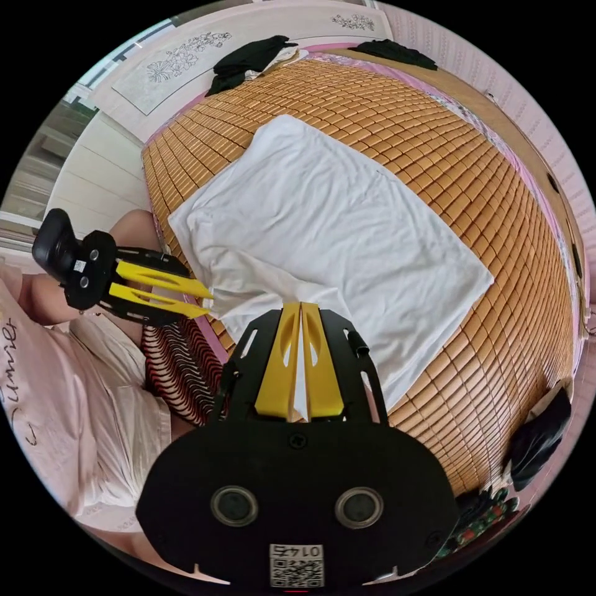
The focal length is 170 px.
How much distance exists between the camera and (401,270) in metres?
0.209

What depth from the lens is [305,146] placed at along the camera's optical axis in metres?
0.242

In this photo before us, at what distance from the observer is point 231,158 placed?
0.282 m

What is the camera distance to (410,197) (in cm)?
21.3

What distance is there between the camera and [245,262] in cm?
25.2

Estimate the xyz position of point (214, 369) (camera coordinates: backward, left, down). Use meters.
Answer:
(-0.406, 0.211, 0.174)

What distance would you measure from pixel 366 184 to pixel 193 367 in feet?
1.752

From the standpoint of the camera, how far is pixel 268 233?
24.8 cm

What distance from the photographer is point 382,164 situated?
227 millimetres

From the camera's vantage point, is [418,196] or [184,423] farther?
[184,423]

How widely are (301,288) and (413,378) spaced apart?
0.661 ft

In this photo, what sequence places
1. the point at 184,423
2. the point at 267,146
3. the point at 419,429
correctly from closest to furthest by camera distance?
the point at 419,429, the point at 267,146, the point at 184,423

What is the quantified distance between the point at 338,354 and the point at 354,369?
11 mm

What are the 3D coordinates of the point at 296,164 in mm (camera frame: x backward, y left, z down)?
(-242, -1, -232)

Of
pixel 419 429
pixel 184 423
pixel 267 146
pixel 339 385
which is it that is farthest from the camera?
pixel 184 423

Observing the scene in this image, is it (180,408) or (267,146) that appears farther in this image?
(180,408)

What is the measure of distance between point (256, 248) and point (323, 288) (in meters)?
0.116

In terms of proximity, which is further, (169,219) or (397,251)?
(169,219)

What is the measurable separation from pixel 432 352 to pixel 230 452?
260 mm

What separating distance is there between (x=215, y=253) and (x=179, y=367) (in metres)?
0.294

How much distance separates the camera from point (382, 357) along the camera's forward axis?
0.663 feet

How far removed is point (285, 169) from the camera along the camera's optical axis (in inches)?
9.62

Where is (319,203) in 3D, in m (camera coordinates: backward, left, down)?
(-0.236, -0.036, -0.147)
